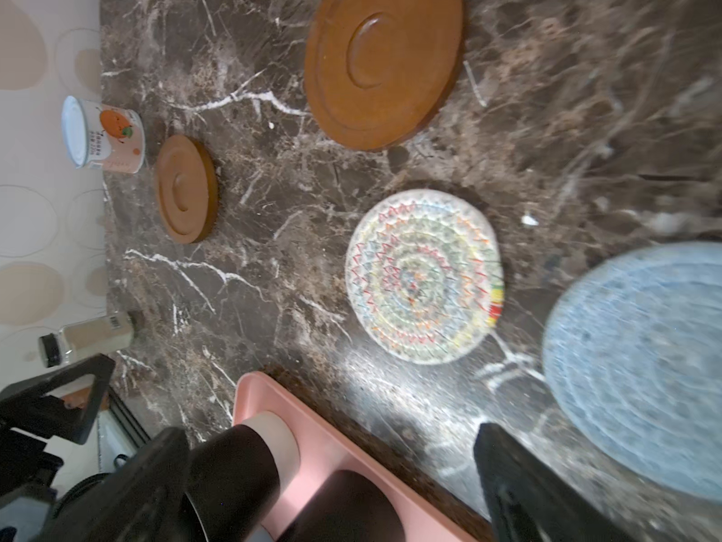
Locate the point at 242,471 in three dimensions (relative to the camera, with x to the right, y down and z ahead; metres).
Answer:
(-0.095, 0.150, 0.235)

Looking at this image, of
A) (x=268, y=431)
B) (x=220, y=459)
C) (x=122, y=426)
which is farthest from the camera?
(x=122, y=426)

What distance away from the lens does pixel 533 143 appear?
0.167 meters

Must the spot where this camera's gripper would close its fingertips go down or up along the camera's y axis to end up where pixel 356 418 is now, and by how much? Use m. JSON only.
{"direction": "down", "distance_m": 0.064}

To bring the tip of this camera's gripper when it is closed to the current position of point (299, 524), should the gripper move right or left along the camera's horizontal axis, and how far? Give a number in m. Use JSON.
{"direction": "left", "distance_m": 0.034}

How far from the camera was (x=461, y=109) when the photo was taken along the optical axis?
0.182m

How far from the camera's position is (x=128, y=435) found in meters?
0.520

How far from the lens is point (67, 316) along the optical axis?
1.653ft

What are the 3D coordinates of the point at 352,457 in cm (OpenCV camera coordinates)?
(-0.8, 14.5, 25.4)

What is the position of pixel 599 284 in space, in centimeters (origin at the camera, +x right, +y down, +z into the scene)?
(11.4, 0.6, 15.8)

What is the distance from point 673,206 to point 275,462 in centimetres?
30.1

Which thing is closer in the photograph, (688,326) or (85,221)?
(688,326)

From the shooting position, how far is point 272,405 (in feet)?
0.975

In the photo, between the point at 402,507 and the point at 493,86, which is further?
the point at 402,507

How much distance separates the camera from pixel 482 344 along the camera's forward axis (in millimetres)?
195

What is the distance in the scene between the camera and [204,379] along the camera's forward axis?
364 mm

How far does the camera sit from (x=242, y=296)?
30.4cm

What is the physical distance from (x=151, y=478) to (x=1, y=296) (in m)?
0.616

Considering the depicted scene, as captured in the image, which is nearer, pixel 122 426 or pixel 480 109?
pixel 480 109

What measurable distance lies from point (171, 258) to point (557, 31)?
1.342 feet

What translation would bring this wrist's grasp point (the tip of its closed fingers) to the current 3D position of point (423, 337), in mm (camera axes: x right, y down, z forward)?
(50, -9, 113)

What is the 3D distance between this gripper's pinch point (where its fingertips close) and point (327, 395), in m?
0.178

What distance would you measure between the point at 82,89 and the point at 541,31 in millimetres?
604

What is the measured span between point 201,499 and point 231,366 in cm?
14.1

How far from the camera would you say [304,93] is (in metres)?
0.233

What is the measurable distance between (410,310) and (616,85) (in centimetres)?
14.5

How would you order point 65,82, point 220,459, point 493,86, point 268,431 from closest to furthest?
1. point 493,86
2. point 220,459
3. point 268,431
4. point 65,82
